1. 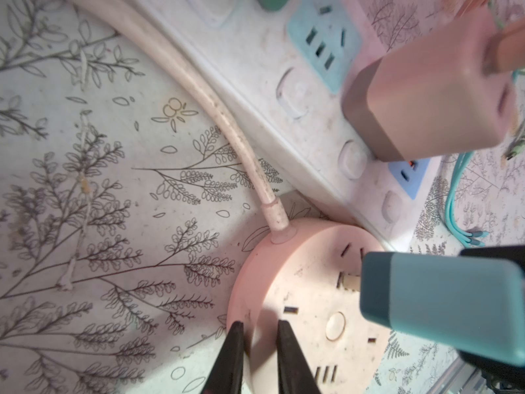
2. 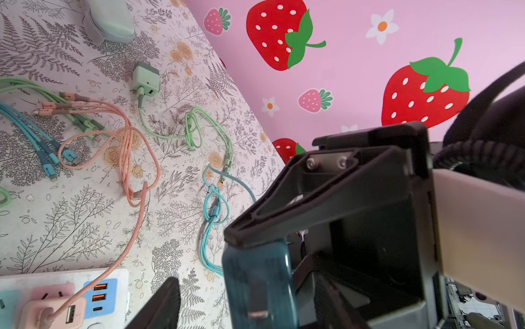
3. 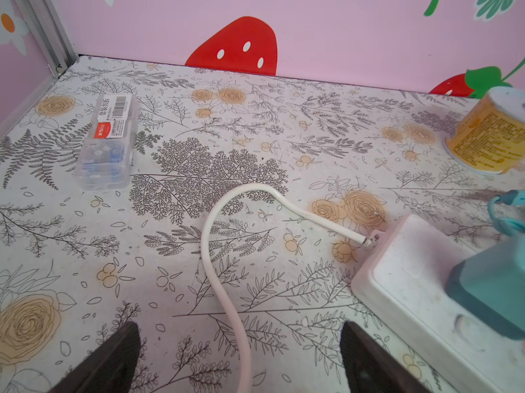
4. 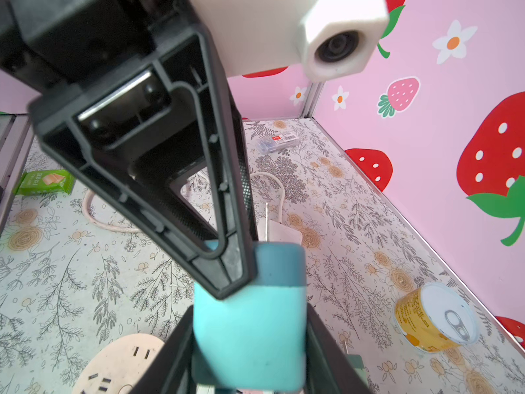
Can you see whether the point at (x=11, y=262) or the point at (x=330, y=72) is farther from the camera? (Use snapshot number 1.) the point at (x=330, y=72)
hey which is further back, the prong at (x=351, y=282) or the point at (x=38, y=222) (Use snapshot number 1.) the prong at (x=351, y=282)
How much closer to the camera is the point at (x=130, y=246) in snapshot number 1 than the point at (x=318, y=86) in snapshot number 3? 276 millimeters
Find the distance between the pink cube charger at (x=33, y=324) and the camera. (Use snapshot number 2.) 169 millimeters
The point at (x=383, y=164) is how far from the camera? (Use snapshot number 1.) 123 millimeters
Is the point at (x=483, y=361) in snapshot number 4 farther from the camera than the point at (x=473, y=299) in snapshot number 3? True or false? true
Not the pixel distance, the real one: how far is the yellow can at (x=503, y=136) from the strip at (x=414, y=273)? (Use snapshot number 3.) 211 millimeters
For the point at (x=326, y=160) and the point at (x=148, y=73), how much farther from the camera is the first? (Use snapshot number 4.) 525 millimeters
